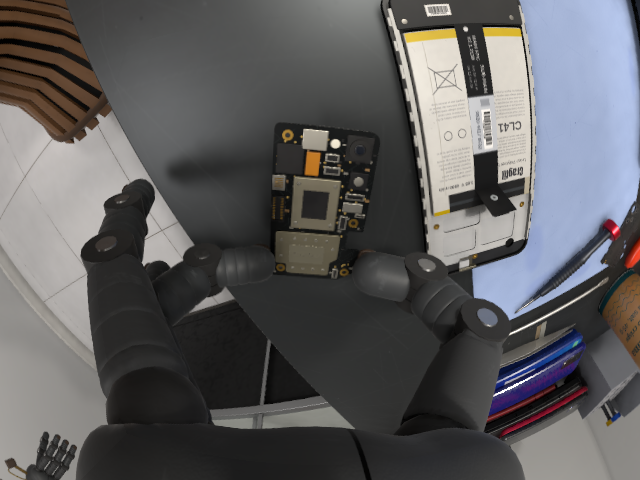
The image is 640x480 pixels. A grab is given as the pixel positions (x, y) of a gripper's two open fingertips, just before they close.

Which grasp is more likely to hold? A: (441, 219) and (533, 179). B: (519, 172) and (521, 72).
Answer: A

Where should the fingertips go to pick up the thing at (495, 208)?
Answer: [[488, 172], [492, 218]]

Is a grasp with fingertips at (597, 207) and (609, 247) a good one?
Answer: Yes

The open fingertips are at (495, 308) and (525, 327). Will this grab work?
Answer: No

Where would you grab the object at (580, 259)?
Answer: [[576, 233], [593, 261]]

